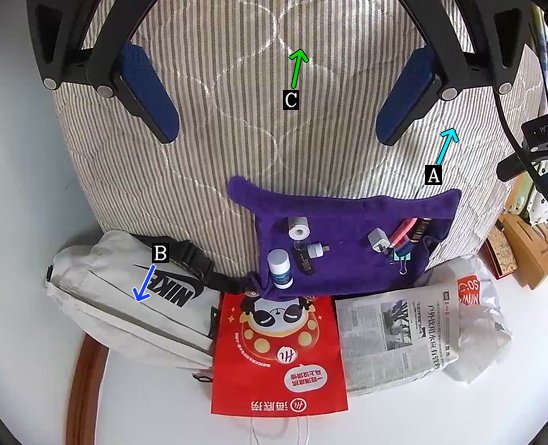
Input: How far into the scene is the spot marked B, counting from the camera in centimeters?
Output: Around 32.1 centimetres.
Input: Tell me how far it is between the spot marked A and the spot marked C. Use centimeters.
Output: Around 25.2 centimetres.
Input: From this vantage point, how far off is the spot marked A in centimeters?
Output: Around 25.2 centimetres.
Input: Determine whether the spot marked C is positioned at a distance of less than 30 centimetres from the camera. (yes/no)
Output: Yes.
